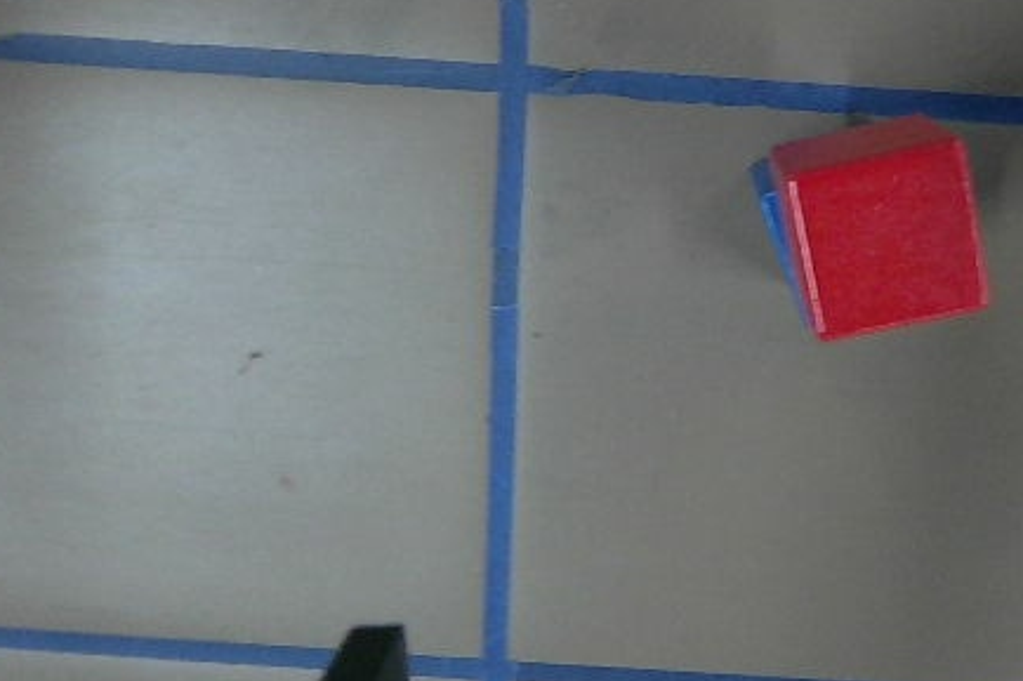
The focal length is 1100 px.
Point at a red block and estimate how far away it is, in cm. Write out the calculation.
Pixel: (875, 199)
Endpoints: (791, 243), (973, 208)
Span in the image = √((973 − 791)² + (243 − 208)²) = 185 px
True span ≈ 5.1 cm
Depth = focal length × true span ÷ span in the image = 1100 × 5.1 ÷ 185 = 30.3 cm
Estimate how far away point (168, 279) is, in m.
0.40
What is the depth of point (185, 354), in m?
0.41
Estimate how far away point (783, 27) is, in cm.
37.8
